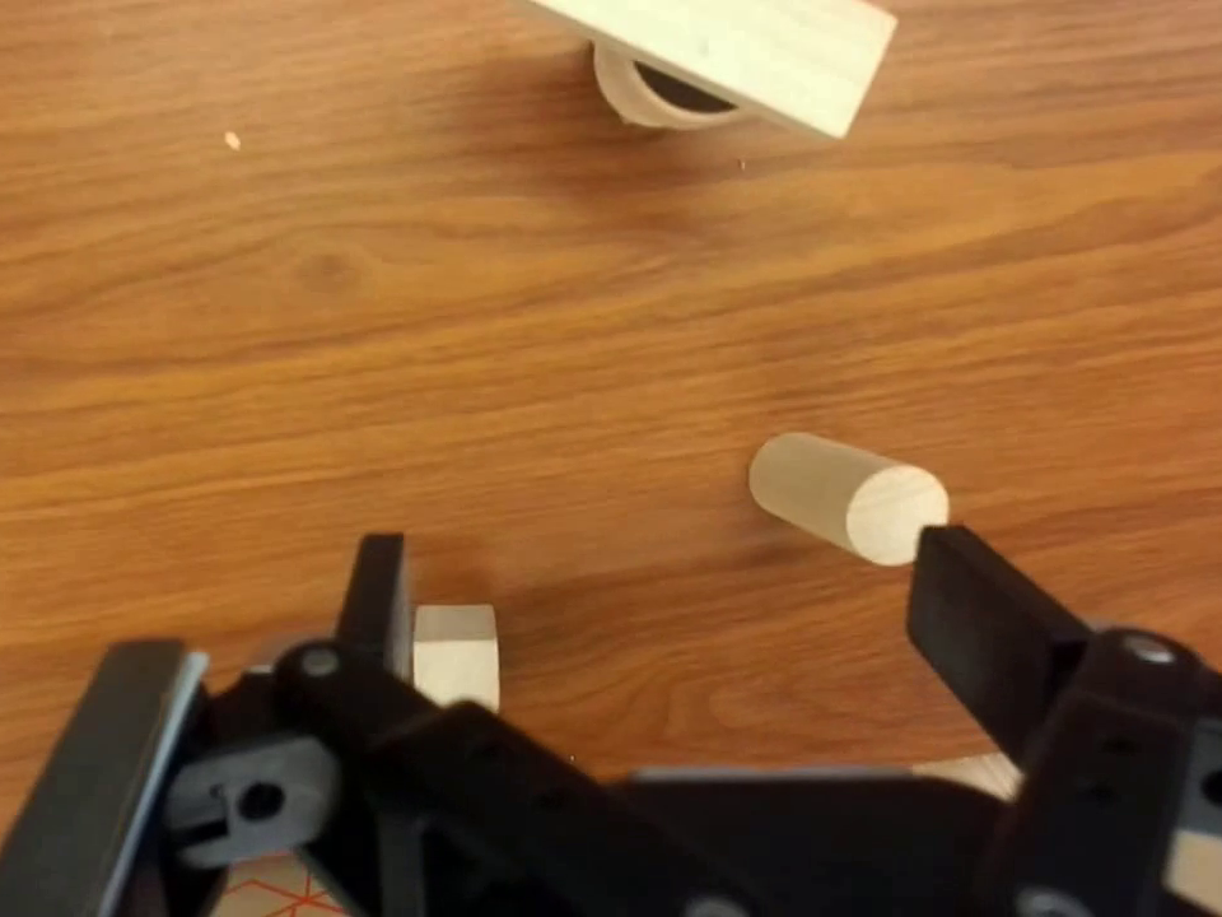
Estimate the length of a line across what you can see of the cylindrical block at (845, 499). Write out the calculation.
Physical size ≈ 3.1 cm
Opposite edges: (826, 540), (869, 451)
Size in pixels = √((869 − 826)² + (540 − 451)²) = 99 px
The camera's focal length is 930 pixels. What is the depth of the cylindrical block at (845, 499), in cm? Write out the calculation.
Distance = focal length × physical size ÷ size in pixels = 930 × 3.1 ÷ 99 = 29.1 cm
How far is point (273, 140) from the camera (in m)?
0.306
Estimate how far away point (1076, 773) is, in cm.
8.9
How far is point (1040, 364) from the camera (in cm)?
33.7
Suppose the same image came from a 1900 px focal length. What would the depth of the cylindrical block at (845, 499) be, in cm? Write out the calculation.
Distance = focal length × physical size ÷ size in pixels = 1900 × 3.1 ÷ 99 = 59.5 cm
